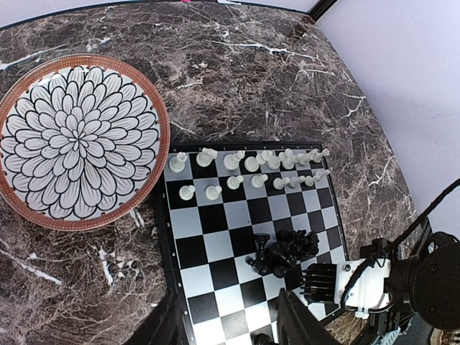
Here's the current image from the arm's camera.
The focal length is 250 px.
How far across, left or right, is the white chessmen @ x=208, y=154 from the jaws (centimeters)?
2.0 cm to the left.
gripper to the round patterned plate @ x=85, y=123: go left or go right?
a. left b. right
a.
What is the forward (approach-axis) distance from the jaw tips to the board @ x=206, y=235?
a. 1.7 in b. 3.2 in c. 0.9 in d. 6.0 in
d.
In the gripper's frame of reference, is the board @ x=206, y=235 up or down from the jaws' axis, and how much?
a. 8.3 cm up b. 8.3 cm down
b.
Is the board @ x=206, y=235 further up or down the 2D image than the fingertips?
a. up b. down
a.
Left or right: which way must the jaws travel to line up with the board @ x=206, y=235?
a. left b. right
a.
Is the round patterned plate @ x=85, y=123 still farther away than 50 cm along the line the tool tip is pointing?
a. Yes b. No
b.
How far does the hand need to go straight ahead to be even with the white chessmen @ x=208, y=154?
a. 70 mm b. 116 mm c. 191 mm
c.
